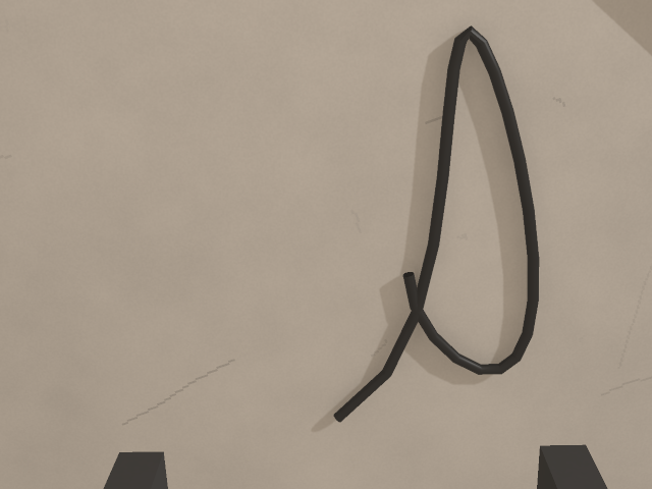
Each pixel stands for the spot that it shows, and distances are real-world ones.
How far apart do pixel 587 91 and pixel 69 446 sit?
20.6 centimetres

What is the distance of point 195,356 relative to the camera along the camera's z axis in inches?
10.45

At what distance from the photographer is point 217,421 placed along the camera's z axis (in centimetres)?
27.5

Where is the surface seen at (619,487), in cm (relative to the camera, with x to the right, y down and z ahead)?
(10.5, 8.7, 28.8)

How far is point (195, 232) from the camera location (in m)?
0.249

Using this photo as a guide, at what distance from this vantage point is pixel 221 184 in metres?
0.244

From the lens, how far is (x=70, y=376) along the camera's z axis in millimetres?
267

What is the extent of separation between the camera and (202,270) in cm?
25.4

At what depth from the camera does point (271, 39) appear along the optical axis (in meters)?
0.228

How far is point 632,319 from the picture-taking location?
26.3cm

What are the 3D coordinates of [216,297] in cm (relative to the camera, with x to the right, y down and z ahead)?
(-3.5, 1.7, 25.8)

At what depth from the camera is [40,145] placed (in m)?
0.238

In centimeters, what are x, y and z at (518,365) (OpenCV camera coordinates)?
(6.4, 4.0, 26.9)

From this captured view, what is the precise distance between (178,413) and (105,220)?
72 mm

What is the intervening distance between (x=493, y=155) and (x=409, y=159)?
2.5cm
